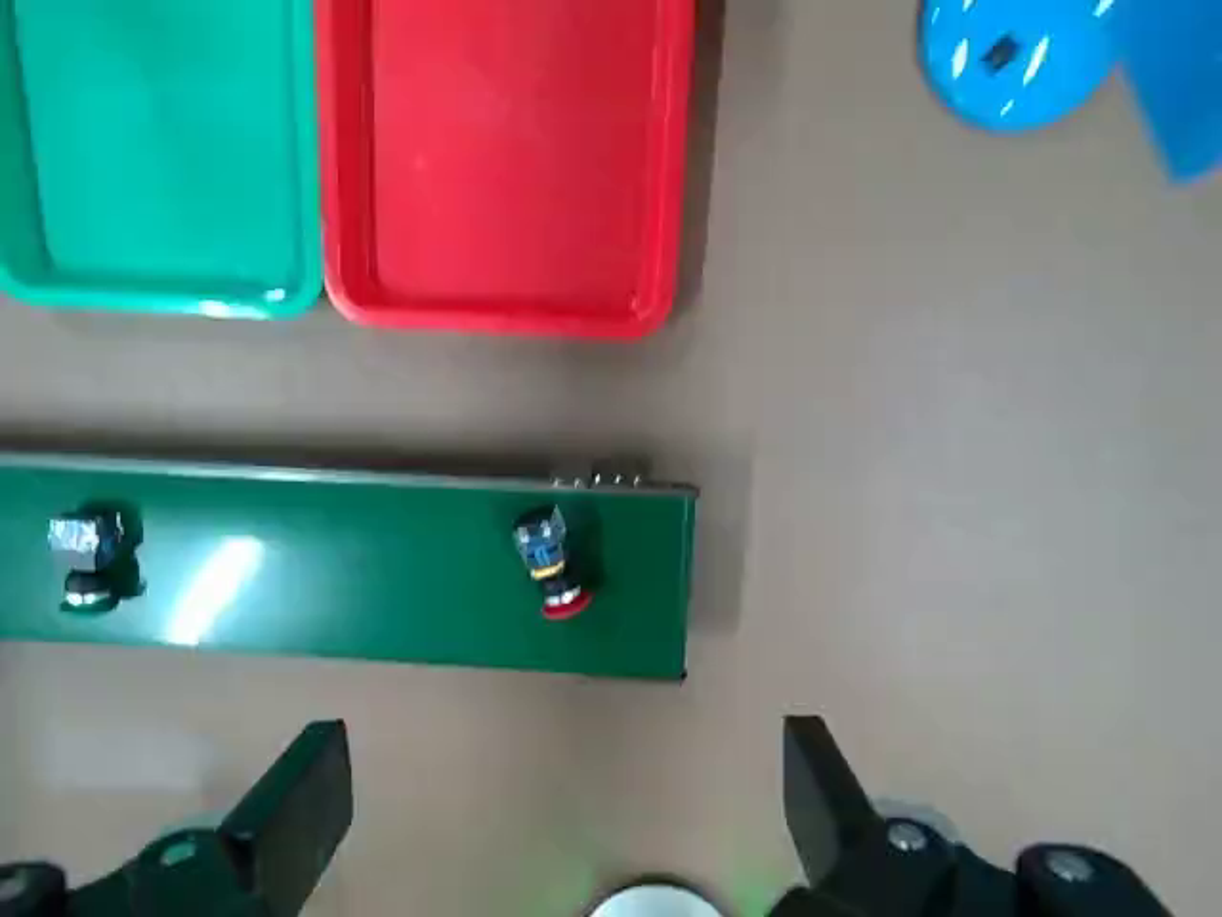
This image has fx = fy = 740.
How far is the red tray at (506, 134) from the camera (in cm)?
53.6
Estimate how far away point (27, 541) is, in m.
0.575
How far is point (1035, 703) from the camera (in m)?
0.653
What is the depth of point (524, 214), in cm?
56.4
